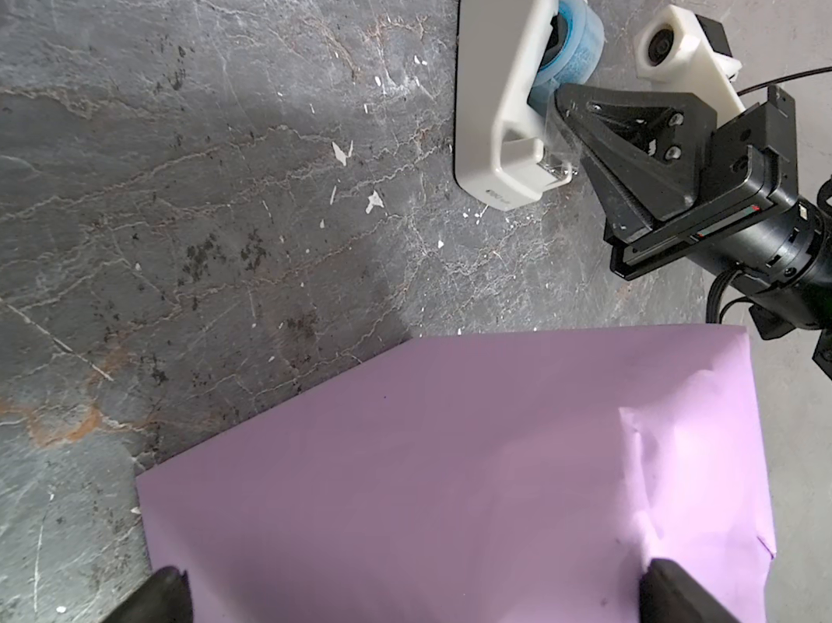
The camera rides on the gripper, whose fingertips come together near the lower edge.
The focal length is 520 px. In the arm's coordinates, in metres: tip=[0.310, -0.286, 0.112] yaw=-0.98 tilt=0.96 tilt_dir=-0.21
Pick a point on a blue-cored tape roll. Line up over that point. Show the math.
Blue-cored tape roll: at (570, 48)
Spot straight below the gripper: (409, 602)
Offset right in the picture ≈ 0.152 m
Offset up in the picture ≈ 0.188 m
Picture right, in the arm's axes = (cos(yaw), sin(yaw)) = (cos(-0.98), sin(-0.98)) = (0.557, -0.830)
Picture up, in the arm's axes = (-sin(yaw), cos(yaw)) = (0.830, 0.557)
Move = offset right * picture right + offset up * picture up = 0.152 * (0.557, -0.830) + 0.188 * (0.830, 0.557) = (0.241, -0.021) m
Goal = tip + move = (0.310, -0.286) + (0.241, -0.021) = (0.551, -0.307) m
Length of the move = sqrt(0.241^2 + (-0.021)^2) = 0.242 m
Lined up already (within 0.02 m)? 0.242 >= 0.02, so no
